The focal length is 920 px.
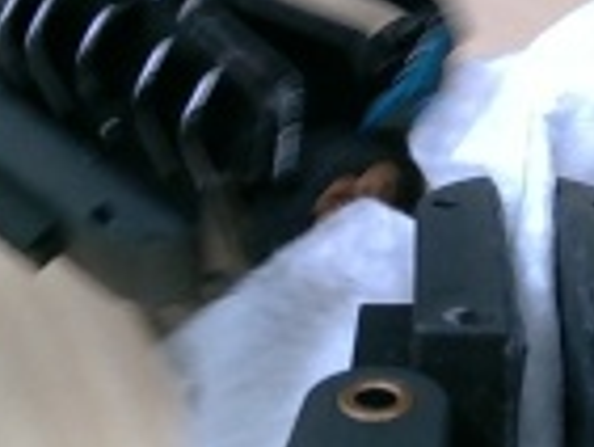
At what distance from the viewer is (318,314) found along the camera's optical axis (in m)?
0.114

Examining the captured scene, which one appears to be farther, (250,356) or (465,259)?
(250,356)

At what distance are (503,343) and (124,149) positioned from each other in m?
0.083

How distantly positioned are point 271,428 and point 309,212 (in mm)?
35

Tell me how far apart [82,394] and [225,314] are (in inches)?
7.16

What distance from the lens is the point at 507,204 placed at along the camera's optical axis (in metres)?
0.100

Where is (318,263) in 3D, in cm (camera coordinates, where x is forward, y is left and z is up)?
(11.8, -0.3, -0.5)

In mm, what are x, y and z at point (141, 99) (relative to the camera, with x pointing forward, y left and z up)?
(137, 22, 18)

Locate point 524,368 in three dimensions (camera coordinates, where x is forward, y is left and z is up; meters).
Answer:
(0.085, -0.022, -0.014)

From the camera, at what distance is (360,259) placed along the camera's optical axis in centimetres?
11.5

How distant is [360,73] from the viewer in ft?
0.458

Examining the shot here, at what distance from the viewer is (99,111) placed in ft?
0.456

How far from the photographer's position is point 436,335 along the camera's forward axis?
0.073 m

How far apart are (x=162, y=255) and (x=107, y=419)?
0.160m

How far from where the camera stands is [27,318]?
32.5cm

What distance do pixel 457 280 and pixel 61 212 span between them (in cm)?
6.8

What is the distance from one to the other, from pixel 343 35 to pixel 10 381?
0.204m

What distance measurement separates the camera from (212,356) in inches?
4.48

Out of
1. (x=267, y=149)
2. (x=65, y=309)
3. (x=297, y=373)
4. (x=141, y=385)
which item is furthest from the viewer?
(x=65, y=309)

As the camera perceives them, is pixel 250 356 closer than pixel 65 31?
Yes

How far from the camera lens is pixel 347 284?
113 millimetres

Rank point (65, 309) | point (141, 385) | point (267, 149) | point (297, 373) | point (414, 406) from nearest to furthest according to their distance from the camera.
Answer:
point (414, 406)
point (297, 373)
point (267, 149)
point (141, 385)
point (65, 309)

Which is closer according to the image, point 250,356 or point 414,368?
point 414,368
